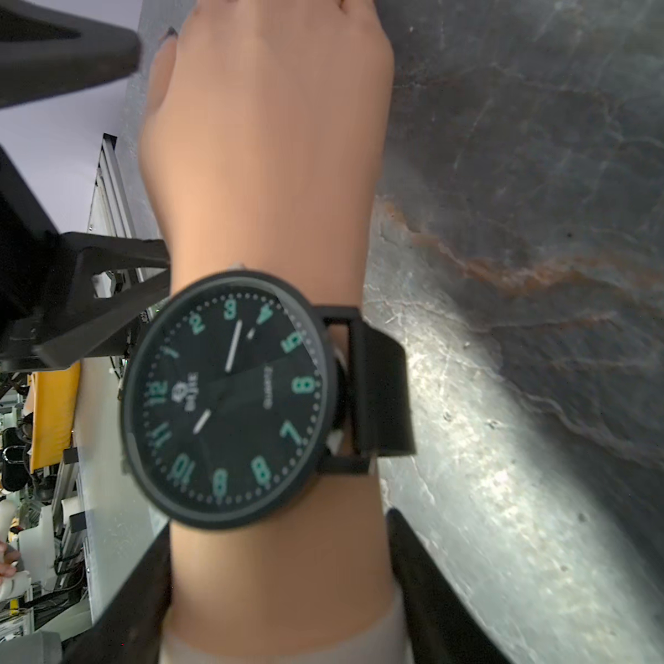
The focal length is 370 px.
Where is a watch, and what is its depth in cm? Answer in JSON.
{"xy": [228, 396], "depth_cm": 7.3}
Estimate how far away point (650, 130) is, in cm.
8.9
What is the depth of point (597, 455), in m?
0.098
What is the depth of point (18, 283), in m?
0.160
